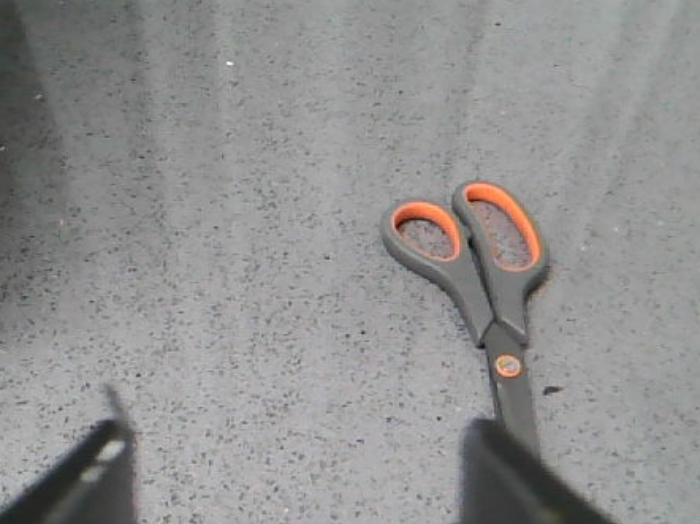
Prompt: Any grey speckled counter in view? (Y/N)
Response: Y

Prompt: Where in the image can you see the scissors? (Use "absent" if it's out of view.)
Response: (479,279)

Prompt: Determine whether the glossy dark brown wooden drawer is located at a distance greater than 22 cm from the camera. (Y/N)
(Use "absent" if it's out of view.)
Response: absent

